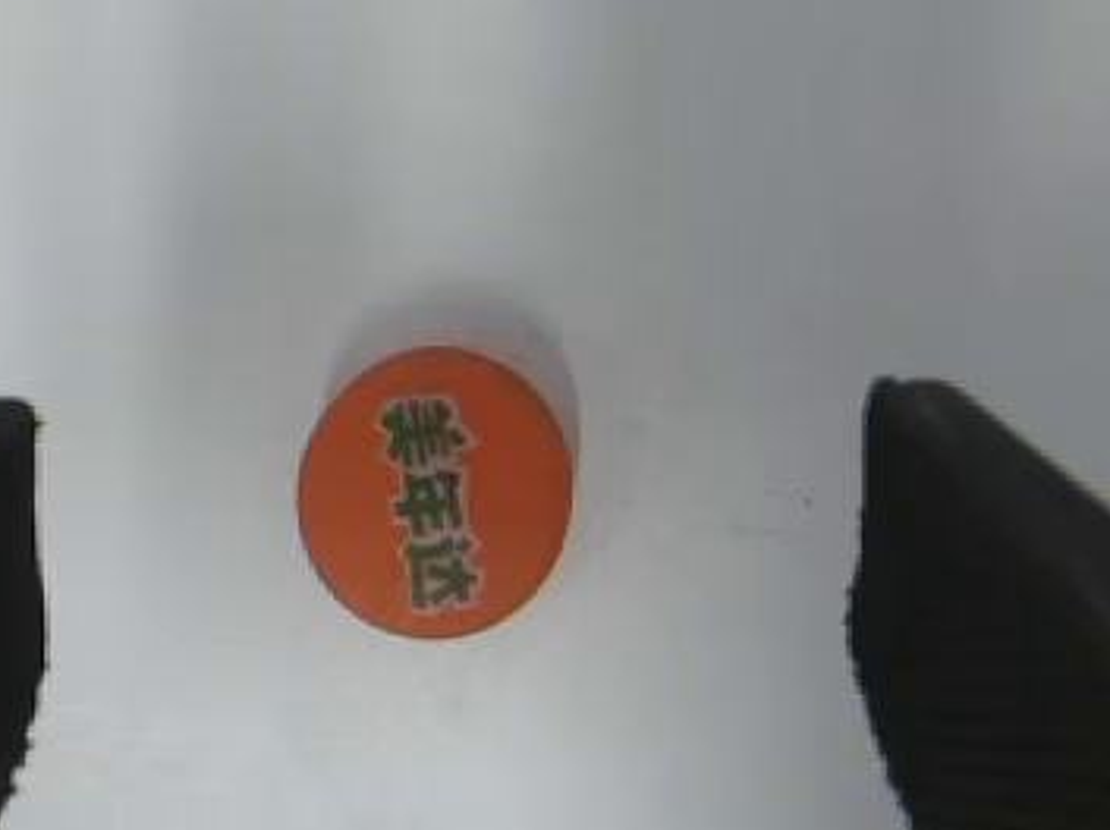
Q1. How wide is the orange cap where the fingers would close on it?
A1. 2.5 cm

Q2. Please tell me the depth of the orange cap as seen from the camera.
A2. 14.1 cm

